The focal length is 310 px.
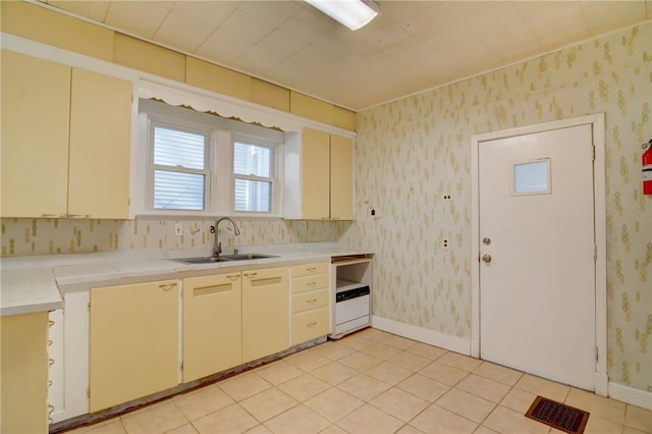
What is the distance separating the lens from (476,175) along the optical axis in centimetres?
305

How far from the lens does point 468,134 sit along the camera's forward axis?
10.3 feet

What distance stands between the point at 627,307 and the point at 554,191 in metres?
0.98

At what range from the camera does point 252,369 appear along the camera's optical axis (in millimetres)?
2760

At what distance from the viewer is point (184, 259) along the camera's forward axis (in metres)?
2.89

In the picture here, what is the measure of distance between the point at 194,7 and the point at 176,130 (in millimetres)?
1155

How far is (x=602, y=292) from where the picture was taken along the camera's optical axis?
7.79ft

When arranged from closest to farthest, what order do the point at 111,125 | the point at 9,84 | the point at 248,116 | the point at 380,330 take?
the point at 9,84
the point at 111,125
the point at 248,116
the point at 380,330

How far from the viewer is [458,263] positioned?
3160 millimetres

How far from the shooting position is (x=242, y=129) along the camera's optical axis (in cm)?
336

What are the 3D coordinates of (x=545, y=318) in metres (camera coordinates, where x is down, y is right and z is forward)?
(0.86, 1.86, 2.64)

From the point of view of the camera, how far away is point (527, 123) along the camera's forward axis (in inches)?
109

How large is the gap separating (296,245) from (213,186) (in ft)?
4.10

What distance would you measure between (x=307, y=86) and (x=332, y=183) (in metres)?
1.16

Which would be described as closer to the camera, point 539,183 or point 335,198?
point 539,183

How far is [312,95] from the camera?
3627mm

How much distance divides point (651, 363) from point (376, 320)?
2.36 m

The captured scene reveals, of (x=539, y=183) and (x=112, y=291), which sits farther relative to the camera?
(x=539, y=183)

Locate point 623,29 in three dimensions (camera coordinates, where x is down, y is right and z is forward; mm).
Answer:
(-1391, 2205, 2311)

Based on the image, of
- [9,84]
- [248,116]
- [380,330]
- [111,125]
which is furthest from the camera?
[380,330]

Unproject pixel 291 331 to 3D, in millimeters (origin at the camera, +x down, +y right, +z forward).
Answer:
(1112, -331, 3029)

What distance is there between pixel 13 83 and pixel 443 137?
136 inches

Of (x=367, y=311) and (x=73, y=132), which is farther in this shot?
(x=367, y=311)
